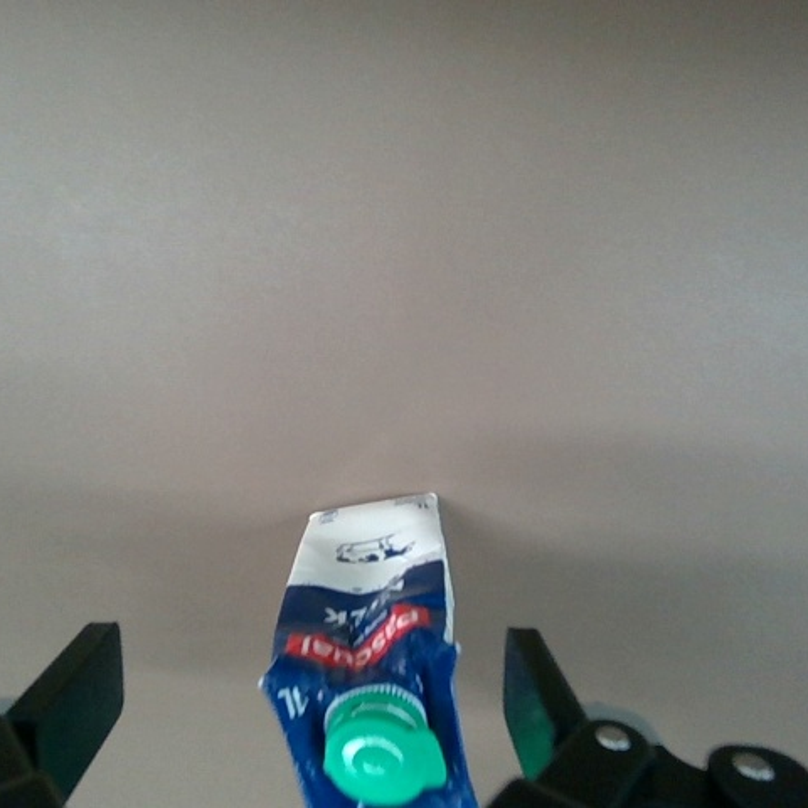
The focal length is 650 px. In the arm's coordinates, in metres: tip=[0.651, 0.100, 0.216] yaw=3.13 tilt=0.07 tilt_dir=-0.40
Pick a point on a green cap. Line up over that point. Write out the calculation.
Green cap: at (382, 753)
Where the gripper would land: (366, 477)
Error right in the picture ≈ 0.014 m
Error up in the picture ≈ -0.042 m
Picture right, in the arm's axes = (cos(yaw), sin(yaw)) = (cos(3.13), sin(3.13)) = (-1.000, 0.012)
Picture up, in the arm's axes = (-sin(yaw), cos(yaw)) = (-0.012, -1.000)
Move = error right · picture right + error up · picture up = 0.014 · (-1.000, 0.012) + (-0.042) · (-0.012, -1.000) = (-0.013, 0.042) m
Goal = tip + move = (0.651, 0.100) + (-0.013, 0.042) = (0.638, 0.142) m
Distance to move = √((-0.013)² + 0.042²) = 0.044 m
Already lined up (within 0.02 m)? 0.044 ≥ 0.02, so no
